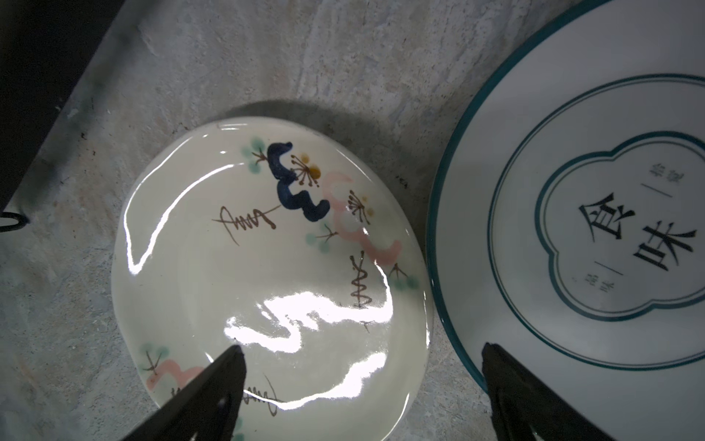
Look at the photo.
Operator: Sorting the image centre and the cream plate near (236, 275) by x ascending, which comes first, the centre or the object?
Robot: the object
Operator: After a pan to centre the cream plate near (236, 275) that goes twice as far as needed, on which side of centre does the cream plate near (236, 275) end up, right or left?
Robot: right
